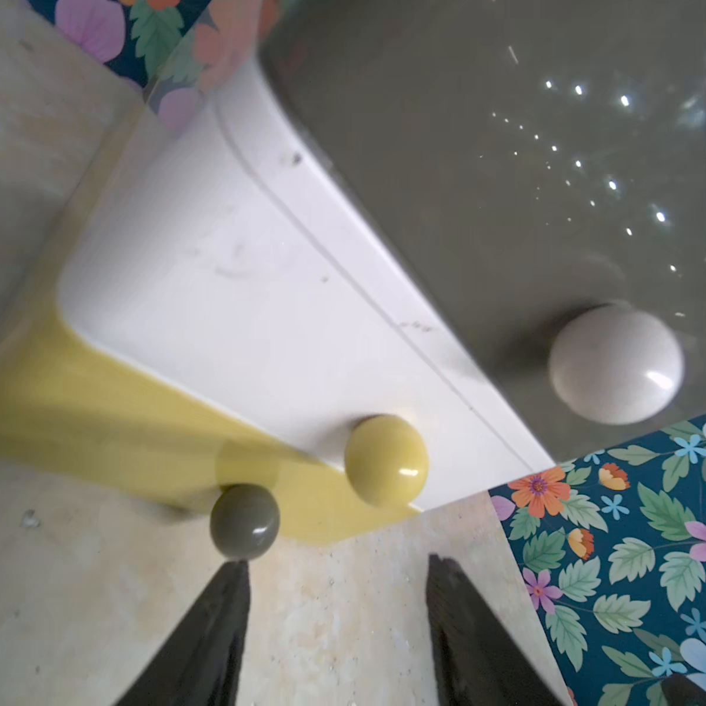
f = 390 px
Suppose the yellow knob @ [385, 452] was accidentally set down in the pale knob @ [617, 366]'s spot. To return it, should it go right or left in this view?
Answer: left
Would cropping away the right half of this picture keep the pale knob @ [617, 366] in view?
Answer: no
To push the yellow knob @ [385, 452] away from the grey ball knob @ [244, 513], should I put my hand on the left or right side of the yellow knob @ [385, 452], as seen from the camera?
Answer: left
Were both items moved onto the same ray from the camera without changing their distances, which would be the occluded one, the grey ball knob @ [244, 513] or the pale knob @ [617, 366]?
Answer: the grey ball knob
